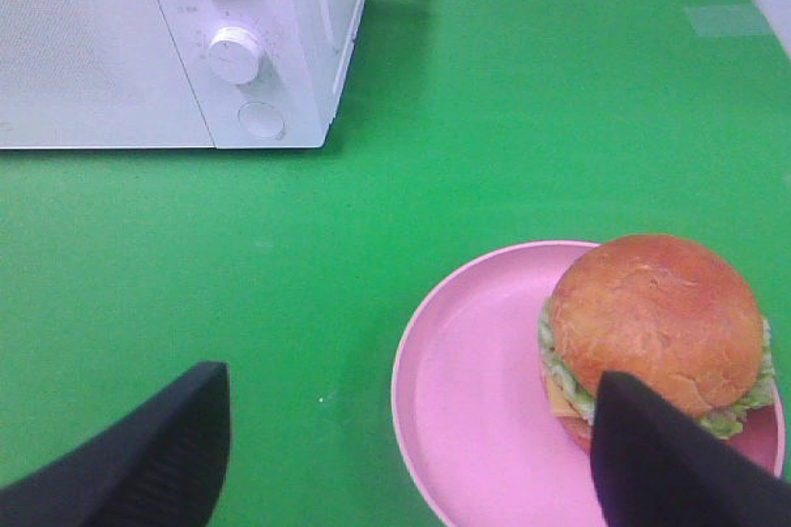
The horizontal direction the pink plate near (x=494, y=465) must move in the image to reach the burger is right.
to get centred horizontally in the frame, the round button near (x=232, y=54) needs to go right.
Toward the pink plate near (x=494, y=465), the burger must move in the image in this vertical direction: down.
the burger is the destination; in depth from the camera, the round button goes closer
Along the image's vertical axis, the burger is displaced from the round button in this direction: down.
